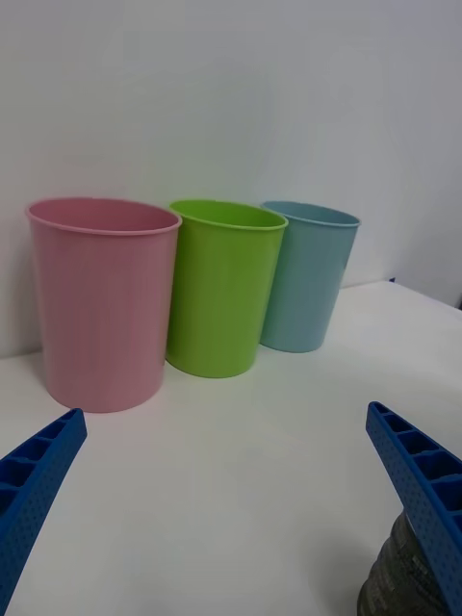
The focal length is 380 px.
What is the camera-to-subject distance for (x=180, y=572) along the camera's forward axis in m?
0.298

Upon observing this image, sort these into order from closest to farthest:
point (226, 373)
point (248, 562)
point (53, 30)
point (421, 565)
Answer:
point (421, 565) → point (248, 562) → point (53, 30) → point (226, 373)

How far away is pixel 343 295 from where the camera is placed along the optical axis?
923 millimetres

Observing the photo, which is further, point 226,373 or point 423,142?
point 423,142

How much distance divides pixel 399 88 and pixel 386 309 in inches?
18.16

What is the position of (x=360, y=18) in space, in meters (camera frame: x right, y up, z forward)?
(0.213, 0.475, 0.611)

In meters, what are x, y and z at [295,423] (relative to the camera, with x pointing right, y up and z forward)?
(0.083, -0.145, 0.481)

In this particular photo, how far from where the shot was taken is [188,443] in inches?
16.88

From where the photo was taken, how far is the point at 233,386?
53.8 cm

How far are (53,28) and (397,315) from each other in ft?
2.617

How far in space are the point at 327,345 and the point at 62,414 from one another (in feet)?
1.480

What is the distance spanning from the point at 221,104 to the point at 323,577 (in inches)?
22.51

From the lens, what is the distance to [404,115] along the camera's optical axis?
2.594 ft

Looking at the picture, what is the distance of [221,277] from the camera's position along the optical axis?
474 mm

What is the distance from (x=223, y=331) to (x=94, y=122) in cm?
30.7

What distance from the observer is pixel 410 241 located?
3.467 feet

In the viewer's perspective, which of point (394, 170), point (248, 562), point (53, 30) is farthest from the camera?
point (394, 170)

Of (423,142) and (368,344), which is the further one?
(423,142)

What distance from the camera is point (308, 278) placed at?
582 mm

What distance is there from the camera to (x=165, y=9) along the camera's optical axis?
0.451m

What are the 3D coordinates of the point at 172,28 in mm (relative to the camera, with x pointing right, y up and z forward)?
(-70, 349, 464)

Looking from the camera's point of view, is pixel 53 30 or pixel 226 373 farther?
pixel 226 373

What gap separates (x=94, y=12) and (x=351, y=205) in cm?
59.0
